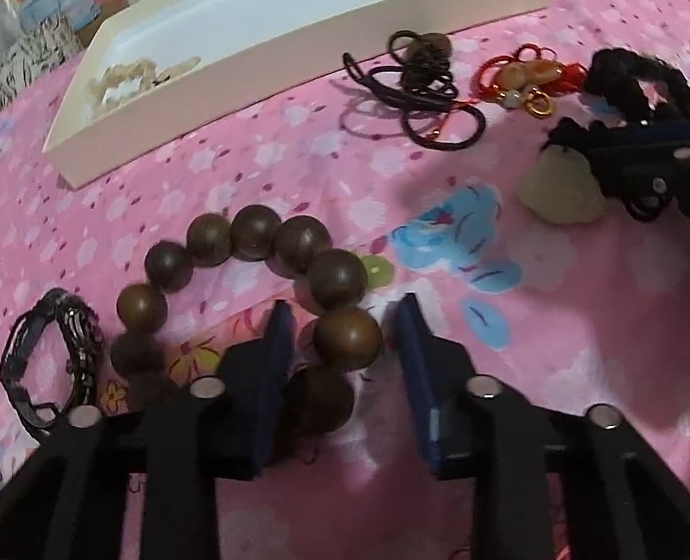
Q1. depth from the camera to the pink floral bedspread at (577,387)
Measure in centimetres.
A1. 9.4

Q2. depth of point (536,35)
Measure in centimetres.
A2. 17.7

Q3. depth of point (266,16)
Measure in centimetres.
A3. 25.8

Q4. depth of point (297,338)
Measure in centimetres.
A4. 12.5

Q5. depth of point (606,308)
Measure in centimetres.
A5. 10.1

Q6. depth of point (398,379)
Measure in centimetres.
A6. 11.0

